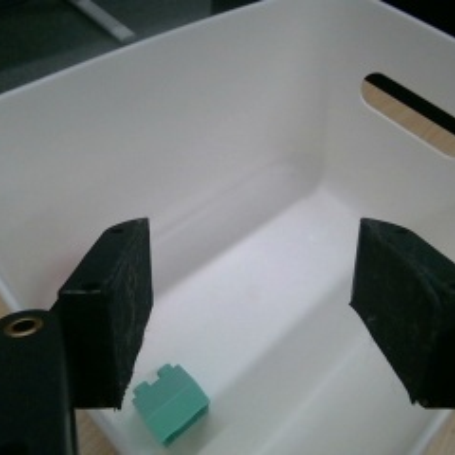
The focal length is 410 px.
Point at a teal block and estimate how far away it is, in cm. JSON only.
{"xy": [171, 400], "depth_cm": 21.5}
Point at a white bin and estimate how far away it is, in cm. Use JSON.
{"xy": [209, 131], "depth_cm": 27.1}
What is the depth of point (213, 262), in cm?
29.2
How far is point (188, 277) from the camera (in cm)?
28.2
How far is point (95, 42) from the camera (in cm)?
157.2
